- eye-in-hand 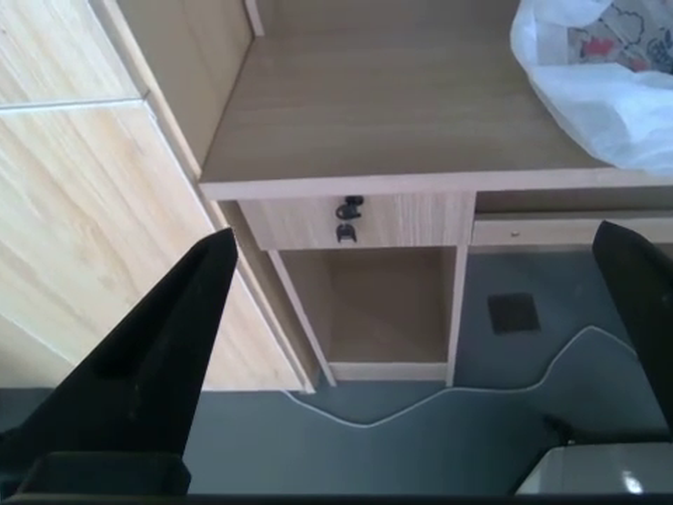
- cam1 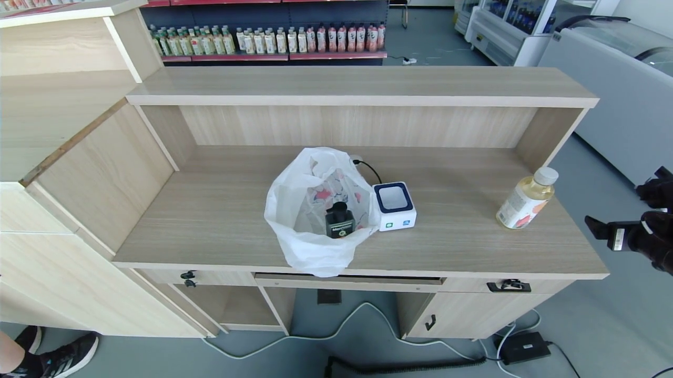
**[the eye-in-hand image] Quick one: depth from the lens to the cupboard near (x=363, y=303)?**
41.9 in

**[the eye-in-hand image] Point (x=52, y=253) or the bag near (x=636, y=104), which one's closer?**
the bag near (x=636, y=104)

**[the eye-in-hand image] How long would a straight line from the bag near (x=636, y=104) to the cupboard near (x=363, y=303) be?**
28.6 in

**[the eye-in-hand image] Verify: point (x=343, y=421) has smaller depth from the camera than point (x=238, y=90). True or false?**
false

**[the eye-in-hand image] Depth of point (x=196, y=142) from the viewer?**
21.5 in

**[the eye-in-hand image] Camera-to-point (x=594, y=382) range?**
40.1 in

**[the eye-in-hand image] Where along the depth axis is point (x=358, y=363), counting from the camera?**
38.8 in

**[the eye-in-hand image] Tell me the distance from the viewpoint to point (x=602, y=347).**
41.8 in

